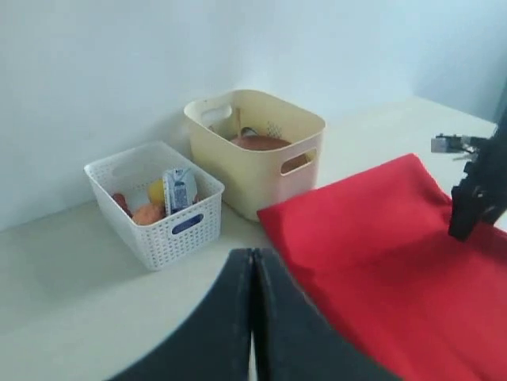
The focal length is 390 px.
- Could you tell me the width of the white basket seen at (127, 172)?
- 6.9in
